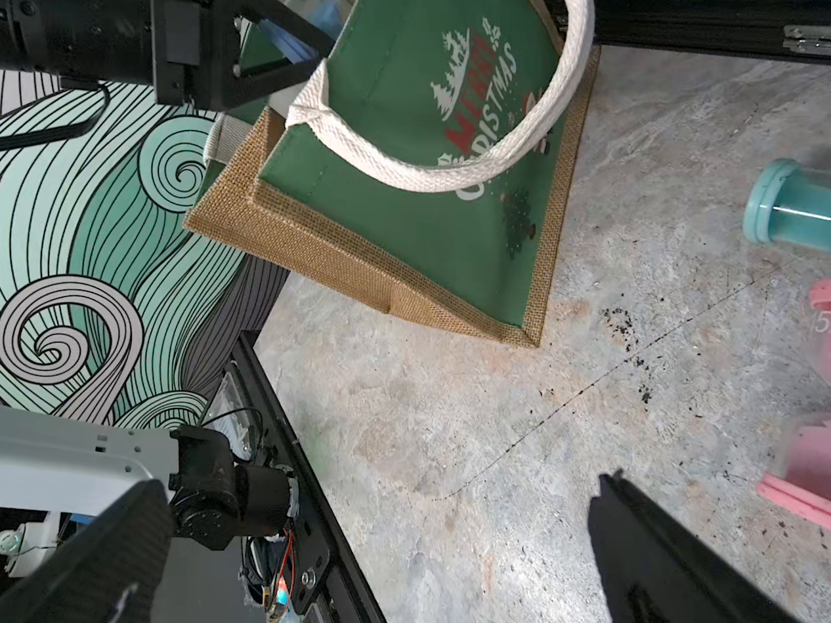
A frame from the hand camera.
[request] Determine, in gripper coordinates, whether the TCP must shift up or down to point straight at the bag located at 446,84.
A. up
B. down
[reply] A.
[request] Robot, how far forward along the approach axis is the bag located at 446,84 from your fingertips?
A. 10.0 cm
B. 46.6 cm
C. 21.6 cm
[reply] C.
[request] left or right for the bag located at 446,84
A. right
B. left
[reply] A.
